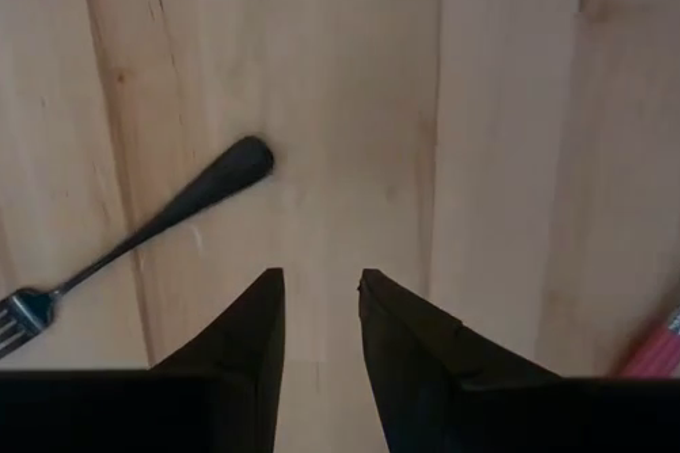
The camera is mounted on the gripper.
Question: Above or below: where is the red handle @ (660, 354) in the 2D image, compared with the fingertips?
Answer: below

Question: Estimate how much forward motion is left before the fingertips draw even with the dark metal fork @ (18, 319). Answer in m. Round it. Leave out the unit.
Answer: 0.10

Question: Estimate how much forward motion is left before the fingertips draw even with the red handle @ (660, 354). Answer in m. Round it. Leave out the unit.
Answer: 0.06

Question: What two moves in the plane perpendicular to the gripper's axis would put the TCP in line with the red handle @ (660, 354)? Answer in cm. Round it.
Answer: right 15, down 6

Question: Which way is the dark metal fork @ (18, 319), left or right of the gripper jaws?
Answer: left

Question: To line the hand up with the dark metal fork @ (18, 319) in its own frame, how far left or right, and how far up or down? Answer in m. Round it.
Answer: left 0.15, down 0.07

